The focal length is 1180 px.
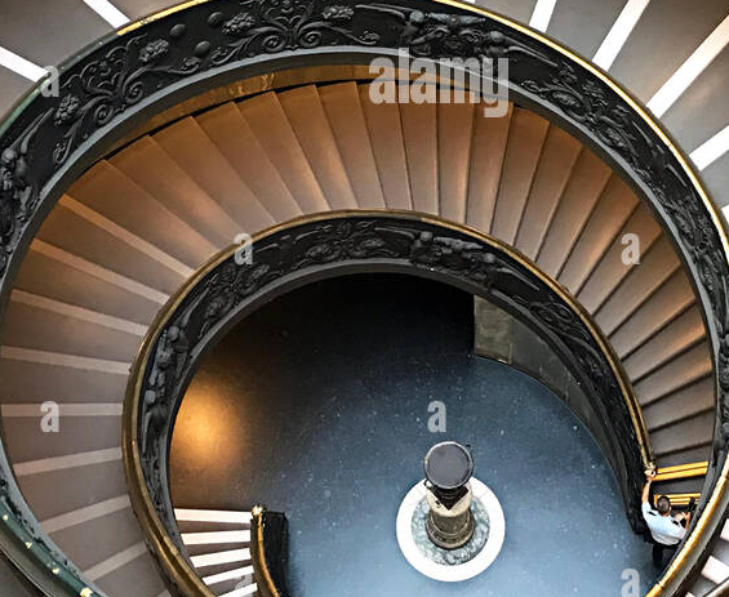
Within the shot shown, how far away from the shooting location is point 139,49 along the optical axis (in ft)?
33.7

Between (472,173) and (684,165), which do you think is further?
(472,173)

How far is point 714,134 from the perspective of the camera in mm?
10005

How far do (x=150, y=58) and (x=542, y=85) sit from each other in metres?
3.64

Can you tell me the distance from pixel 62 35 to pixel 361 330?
19.0 feet

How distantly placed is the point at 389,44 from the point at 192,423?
5352 mm

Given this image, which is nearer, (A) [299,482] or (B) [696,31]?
(B) [696,31]

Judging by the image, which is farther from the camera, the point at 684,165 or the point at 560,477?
the point at 560,477

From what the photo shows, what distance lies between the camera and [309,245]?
40.5 ft

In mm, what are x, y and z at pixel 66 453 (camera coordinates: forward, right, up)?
(10784, -2585, -1317)

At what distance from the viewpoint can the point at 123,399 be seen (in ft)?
36.1

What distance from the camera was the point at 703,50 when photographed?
413 inches

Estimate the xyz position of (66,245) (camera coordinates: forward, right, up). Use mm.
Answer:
(11767, -2892, 538)

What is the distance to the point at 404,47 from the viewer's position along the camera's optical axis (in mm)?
11322

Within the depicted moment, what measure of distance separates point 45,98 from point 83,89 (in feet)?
1.74

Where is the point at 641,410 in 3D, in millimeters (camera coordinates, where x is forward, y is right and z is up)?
(11743, 2738, -1092)

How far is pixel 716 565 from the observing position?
8649 millimetres

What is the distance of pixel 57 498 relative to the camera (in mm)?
10611

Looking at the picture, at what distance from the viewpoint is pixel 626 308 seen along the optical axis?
1211 cm

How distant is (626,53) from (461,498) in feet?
15.9

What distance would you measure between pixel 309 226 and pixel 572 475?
4266 millimetres
